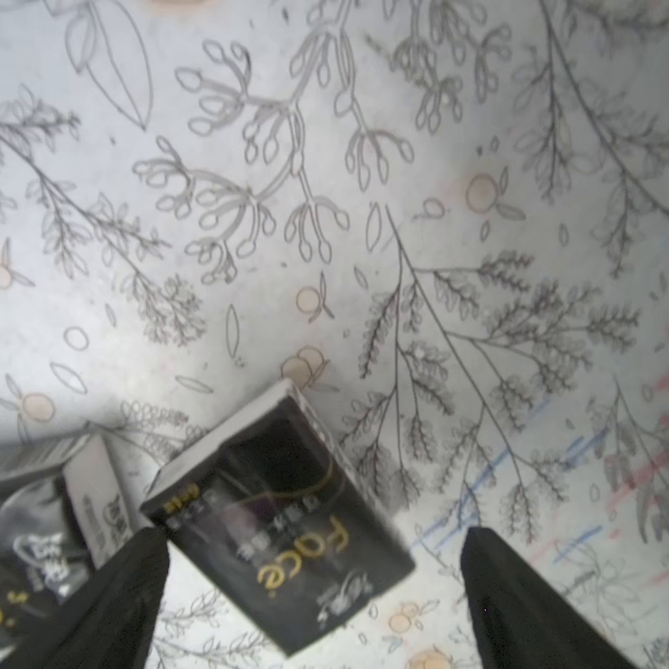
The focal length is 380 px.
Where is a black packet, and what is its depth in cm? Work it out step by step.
Position in the image: (258, 505)
Edges: (209, 577), (349, 474)
Size in the image = sqrt((349 - 209)^2 + (577 - 474)^2) = 174 px
True size: about 4.4 cm
Distance = focal length * true size / size in the image = 380 * 4.4 / 174 = 9.6 cm
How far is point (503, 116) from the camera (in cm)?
9.9
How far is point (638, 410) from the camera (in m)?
0.126
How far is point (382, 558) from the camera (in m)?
0.102
